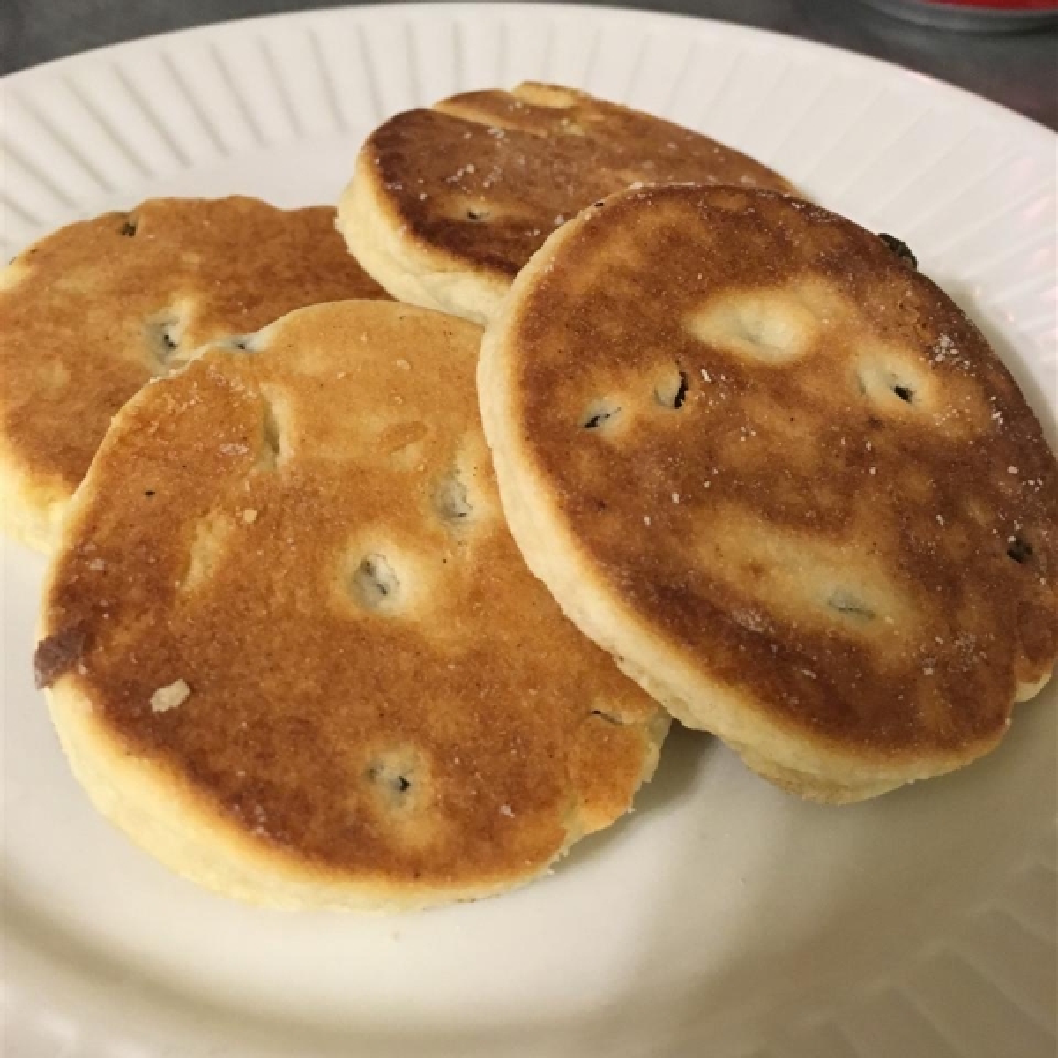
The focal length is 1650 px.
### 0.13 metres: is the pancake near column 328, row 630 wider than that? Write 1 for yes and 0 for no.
0

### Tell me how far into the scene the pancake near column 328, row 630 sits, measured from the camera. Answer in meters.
About 0.181 metres

